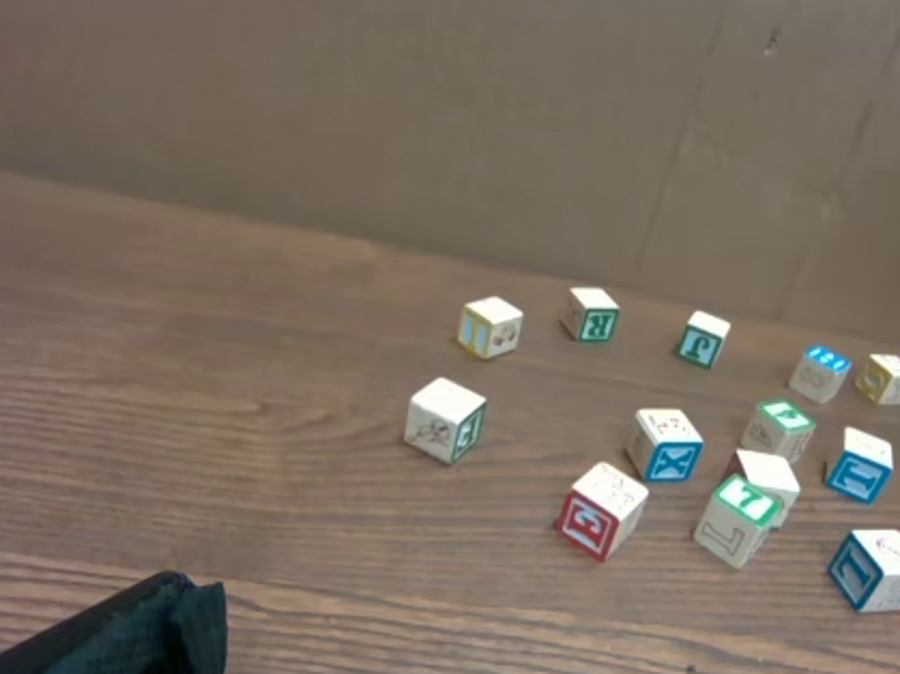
If I tell someone standing where the camera is to look left of the pale wooden cube @ (490, 320) to find the block @ (877, 569), is that correct advice?
no
Shove the block @ (877, 569) away from the pale wooden cube @ (490, 320): does it go right or left in this picture?
right
